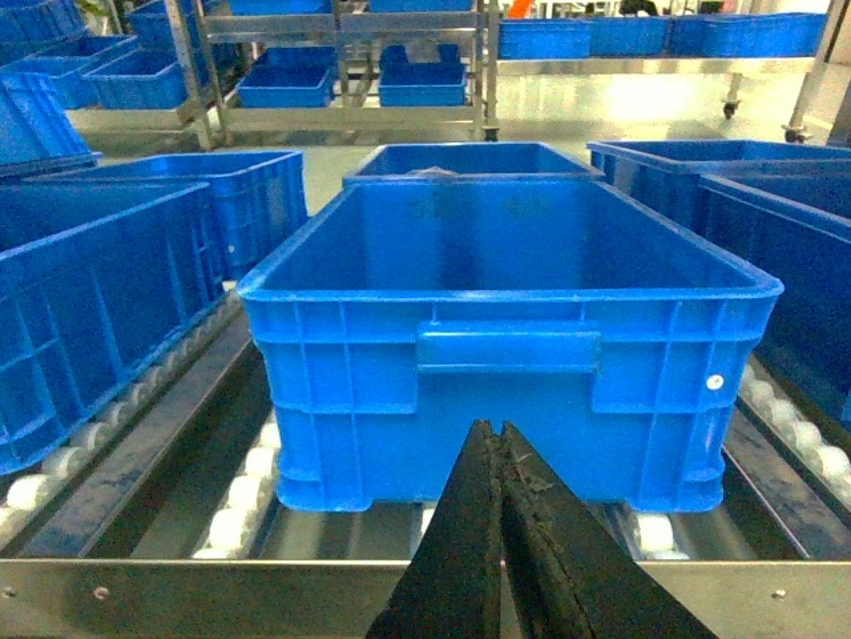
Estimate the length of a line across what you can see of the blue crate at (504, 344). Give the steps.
Real size ≈ 29.8 cm
Edge pixels: (257, 344), (755, 344)
Size in the image = 755 - 257 = 498 px
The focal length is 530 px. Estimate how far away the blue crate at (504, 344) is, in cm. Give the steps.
Depth = focal length * real size / size in the image = 530 * 29.8 / 498 = 31.7 cm
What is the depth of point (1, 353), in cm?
40.1
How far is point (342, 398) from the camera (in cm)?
33.3
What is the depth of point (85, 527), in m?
0.352
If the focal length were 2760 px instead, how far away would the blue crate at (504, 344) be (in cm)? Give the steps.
Depth = focal length * real size / size in the image = 2760 * 29.8 / 498 = 165.2 cm
